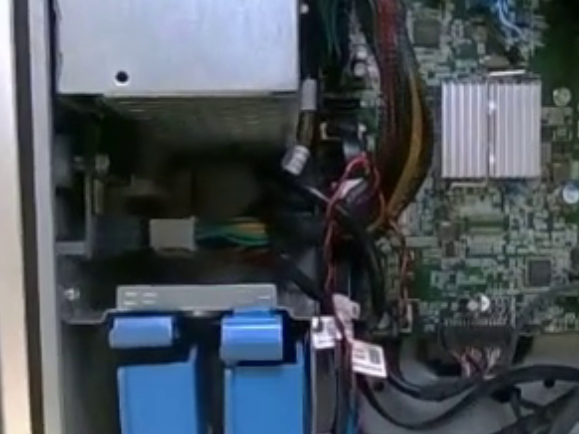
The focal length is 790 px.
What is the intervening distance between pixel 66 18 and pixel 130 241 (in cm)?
6.4

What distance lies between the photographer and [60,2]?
0.686 feet

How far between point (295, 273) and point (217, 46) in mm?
104

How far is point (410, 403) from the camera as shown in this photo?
36.3 cm

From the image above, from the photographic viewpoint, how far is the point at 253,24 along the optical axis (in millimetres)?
211

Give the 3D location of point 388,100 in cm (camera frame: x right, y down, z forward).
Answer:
(3.6, -4.1, 28.9)

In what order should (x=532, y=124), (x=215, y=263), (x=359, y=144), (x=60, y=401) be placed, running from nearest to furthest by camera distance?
1. (x=60, y=401)
2. (x=215, y=263)
3. (x=359, y=144)
4. (x=532, y=124)

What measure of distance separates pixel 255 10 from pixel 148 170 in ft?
0.276

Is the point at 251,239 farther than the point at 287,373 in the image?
Yes

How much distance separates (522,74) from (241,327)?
0.209 metres

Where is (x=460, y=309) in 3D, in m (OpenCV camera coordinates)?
(0.078, 0.042, 0.356)

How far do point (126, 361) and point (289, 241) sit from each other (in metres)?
0.099

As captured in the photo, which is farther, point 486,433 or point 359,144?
point 486,433

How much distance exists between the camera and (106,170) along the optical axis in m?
0.239

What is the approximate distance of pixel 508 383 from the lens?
1.139 ft

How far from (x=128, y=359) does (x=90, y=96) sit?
0.071 metres

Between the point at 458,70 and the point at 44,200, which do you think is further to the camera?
the point at 458,70

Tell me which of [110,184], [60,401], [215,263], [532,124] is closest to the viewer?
[60,401]

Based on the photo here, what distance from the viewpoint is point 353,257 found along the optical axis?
31.6cm

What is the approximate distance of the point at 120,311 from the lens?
0.218 m

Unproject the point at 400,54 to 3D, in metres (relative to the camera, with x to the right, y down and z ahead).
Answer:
(0.040, -0.057, 0.288)

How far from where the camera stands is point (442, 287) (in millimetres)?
356

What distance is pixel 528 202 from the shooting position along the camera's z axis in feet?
1.175
